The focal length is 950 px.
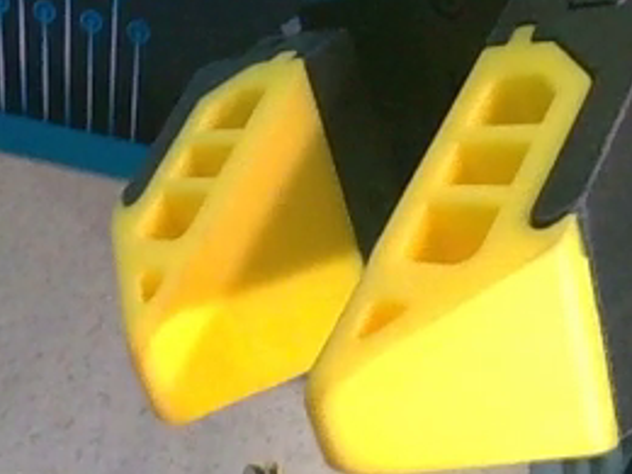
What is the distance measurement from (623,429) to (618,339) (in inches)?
0.50

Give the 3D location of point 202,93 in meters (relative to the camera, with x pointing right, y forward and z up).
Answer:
(-0.020, 0.170, 0.026)

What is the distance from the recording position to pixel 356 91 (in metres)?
0.176

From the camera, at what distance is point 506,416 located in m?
0.117

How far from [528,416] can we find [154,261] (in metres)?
0.061

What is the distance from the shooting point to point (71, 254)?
24.86 inches

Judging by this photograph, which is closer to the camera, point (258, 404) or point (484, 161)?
point (484, 161)

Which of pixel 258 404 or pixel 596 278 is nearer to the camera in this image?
pixel 596 278

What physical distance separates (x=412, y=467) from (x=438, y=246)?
0.093 feet

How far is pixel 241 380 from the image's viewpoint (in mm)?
150

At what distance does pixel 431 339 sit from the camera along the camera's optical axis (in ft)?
0.364

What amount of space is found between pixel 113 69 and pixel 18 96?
90 mm

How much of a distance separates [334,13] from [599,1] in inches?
2.15

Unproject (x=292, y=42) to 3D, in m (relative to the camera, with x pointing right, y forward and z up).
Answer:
(-0.004, 0.175, 0.036)

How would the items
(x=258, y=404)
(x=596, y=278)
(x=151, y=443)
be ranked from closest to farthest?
(x=596, y=278), (x=151, y=443), (x=258, y=404)

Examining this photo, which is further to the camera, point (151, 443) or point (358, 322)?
point (151, 443)

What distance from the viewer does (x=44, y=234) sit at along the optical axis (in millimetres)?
642

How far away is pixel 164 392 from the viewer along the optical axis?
0.448ft

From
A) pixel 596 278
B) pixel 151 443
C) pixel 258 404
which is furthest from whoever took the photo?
pixel 258 404

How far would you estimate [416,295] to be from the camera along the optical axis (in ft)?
0.374

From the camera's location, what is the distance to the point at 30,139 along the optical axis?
29.58 inches

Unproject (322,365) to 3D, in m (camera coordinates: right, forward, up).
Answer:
(0.001, 0.114, -0.016)

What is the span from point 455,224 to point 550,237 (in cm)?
1.5
